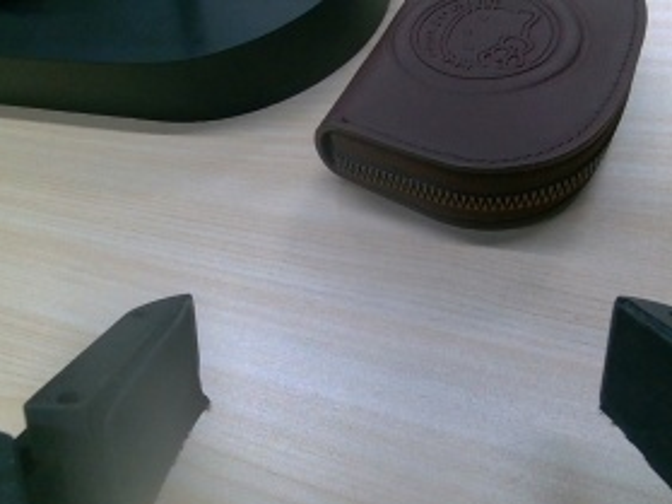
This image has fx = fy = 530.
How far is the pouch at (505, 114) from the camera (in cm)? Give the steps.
True size ≈ 8.6 cm
Edges: (328, 114), (620, 114)
Size in pixels = 620 - 328 = 292 px
Distance = focal length × true size / size in pixels = 530 × 8.6 / 292 = 15.6 cm
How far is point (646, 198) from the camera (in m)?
0.161
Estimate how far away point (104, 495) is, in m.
0.066
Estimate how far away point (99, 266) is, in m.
0.188
